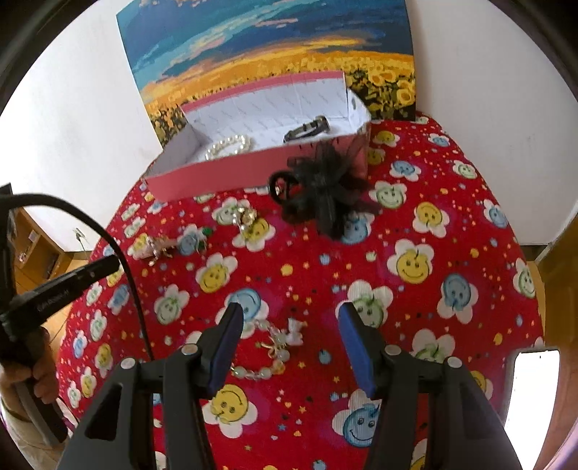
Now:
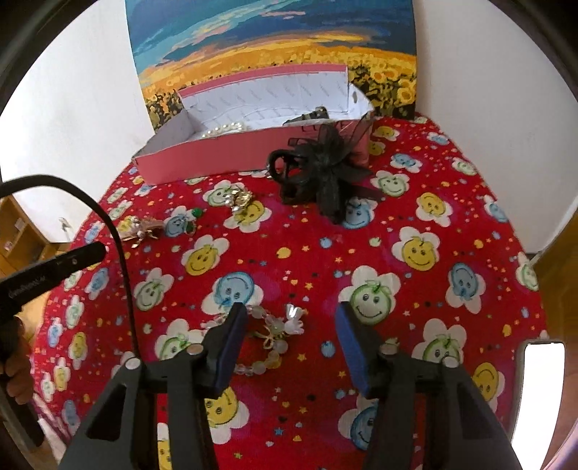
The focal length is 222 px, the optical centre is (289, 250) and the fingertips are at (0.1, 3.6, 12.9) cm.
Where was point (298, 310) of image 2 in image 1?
[298, 323]
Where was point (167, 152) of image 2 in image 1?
[174, 173]
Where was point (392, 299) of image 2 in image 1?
[384, 311]
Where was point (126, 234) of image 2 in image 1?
[142, 252]
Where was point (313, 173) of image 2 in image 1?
[311, 193]
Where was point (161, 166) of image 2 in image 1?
[170, 185]
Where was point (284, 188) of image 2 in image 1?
[284, 209]
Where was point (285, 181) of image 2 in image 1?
[285, 202]
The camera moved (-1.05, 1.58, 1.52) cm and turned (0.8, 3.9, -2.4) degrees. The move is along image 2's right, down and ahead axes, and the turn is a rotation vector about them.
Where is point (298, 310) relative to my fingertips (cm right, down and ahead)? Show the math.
Match in image 1: (298, 323)
Lens distortion: small
Corrected for the turn = (298, 323) rotated by (-0.8, -3.9, 2.4) degrees = (280, 326)
Parallax in x = 280 - 298 = -18 px
Pixels from centre = 280 - 289 = -9 px
Depth = (focal length * move right - pixels from centre * move ahead) / parallax = (222 * (-1.05) - (-9) * 1.52) / (-18) = (-233.1 - (-13.68)) / (-18) = -219.42 / (-18) = 12.2 cm
Right of the camera = (x - centre x) * depth / focal length = (298 - 289) * 12.2 / 222 = 0.5 cm
Down from the camera = (y - centre y) * depth / focal length = (310 - 250) * 12.2 / 222 = 3.3 cm
Offset = (right, down, depth) - fingertips = (0.5, 3.3, 12.2) - (0.1, 3.6, 12.9) = (0.4, -0.3, -0.7) cm
Between the fingers? yes
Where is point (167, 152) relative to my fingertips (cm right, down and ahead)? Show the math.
Match in image 1: (174, 173)
Lens distortion: too large to triangulate
Depth by eye: about 20.0 cm
Right of the camera: about -13.5 cm
Down from the camera: about -10.9 cm
Offset = (right, down, depth) - fingertips = (-13.5, -10.9, 20.0) - (0.1, 3.6, 12.9) = (-13.6, -14.5, 7.1) cm
Between the fingers? no
